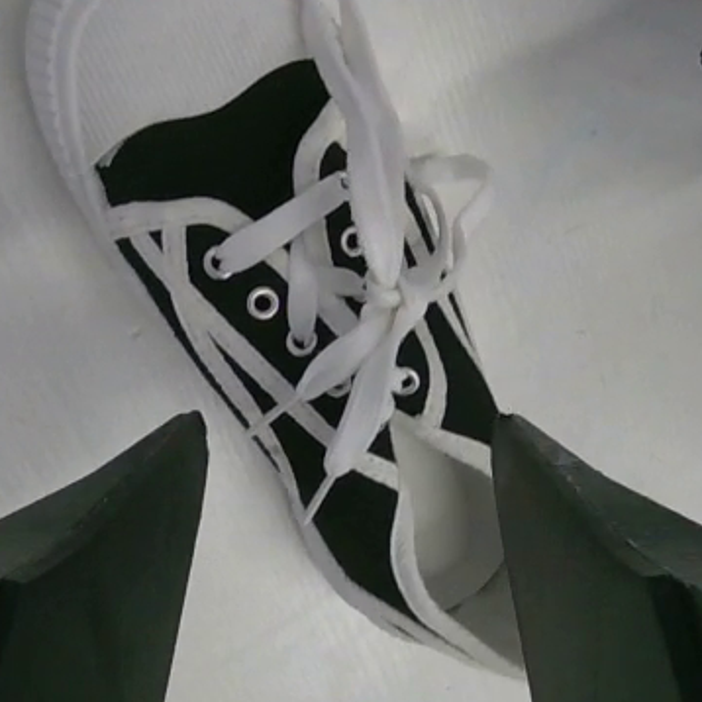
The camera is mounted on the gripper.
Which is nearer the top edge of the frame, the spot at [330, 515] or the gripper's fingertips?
the gripper's fingertips

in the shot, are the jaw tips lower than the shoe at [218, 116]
yes

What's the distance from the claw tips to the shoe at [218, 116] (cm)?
10.2

